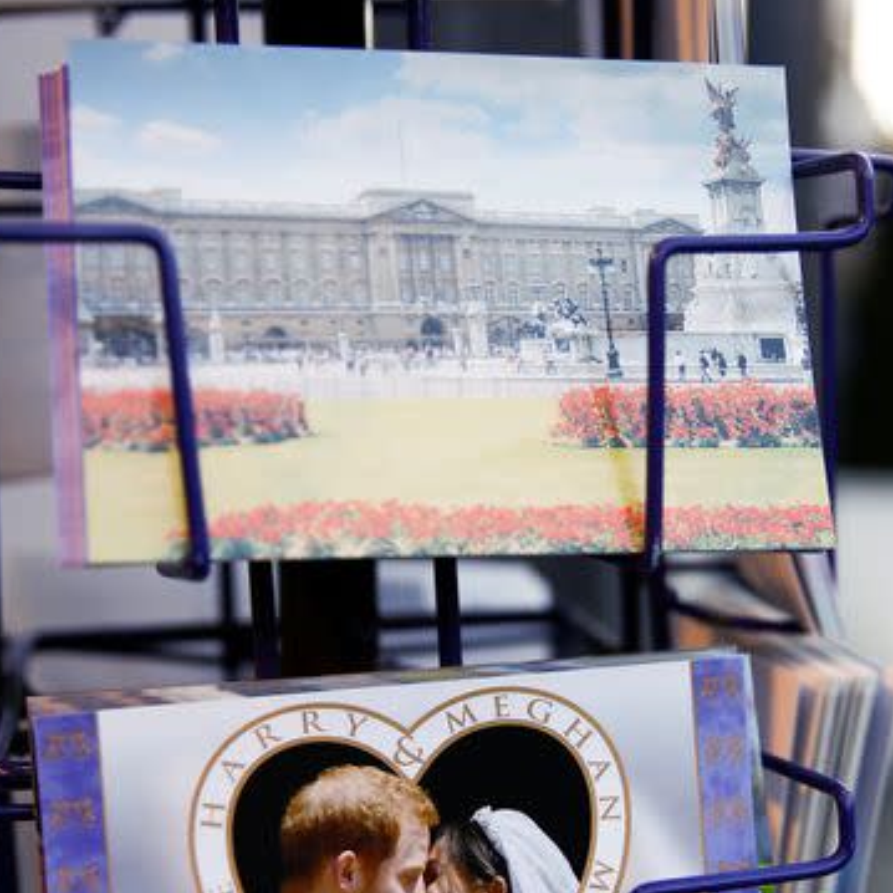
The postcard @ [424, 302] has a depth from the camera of 501 millimetres.
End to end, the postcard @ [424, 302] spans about 150 millimetres.
